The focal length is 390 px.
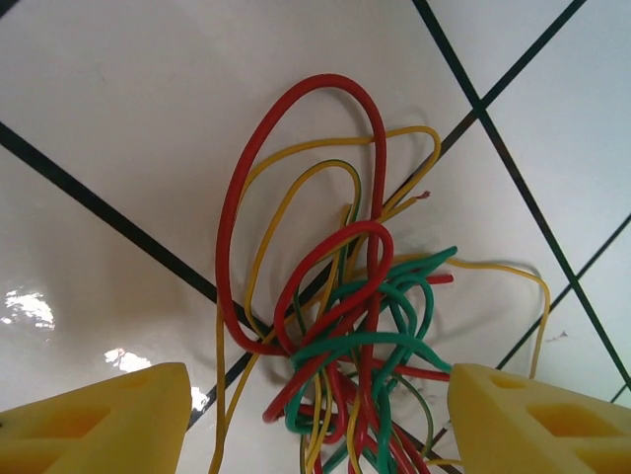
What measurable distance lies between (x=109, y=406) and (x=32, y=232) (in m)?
0.05

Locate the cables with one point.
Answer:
(339, 336)

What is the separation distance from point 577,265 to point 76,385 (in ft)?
0.64

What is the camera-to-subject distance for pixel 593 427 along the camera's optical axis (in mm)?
67

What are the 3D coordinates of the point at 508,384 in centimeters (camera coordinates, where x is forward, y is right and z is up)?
(7.8, 3.9, -2.9)

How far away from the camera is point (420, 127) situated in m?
0.12

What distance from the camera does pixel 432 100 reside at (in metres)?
0.12

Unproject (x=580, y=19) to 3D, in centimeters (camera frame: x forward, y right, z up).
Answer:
(13.3, 9.2, 7.6)

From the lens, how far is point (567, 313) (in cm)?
17.9

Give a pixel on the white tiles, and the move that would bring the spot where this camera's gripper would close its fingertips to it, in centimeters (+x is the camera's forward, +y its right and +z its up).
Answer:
[119, 129], offset (-0.3, -4.7, 6.0)

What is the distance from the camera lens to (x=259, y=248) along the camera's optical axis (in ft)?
0.37

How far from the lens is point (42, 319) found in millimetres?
96

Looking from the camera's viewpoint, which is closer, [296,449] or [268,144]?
[268,144]

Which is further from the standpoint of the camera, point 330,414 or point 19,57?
point 330,414

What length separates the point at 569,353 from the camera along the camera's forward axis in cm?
18.9

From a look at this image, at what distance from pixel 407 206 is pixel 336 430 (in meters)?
0.08

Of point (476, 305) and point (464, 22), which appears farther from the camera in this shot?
point (476, 305)

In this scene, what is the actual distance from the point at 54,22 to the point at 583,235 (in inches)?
7.72

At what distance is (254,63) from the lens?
9.8 cm
